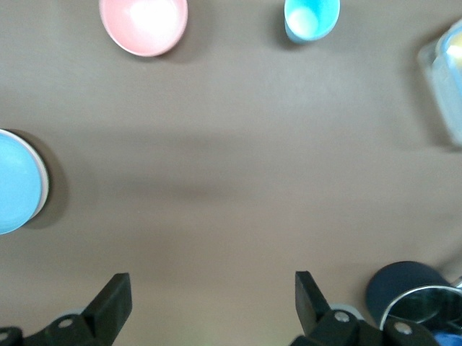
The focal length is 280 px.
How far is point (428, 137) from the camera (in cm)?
49.7
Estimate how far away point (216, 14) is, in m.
0.475
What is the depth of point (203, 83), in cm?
50.3
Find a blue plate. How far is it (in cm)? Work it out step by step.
Position in the image: (22, 176)
Edge pixels: (23, 140), (23, 224)
Apparent size = 224 − 140 = 84 px
Real size ≈ 16.3 cm
Distance from the camera = focal length × real size ÷ apparent size = 280 × 16.3 ÷ 84 = 54.3 cm
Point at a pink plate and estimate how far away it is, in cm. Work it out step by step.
Position in the image: (146, 27)
Edge pixels: (105, 28), (185, 28)
Apparent size = 185 − 105 = 80 px
Real size ≈ 12.9 cm
Distance from the camera = focal length × real size ÷ apparent size = 280 × 12.9 ÷ 80 = 45.1 cm
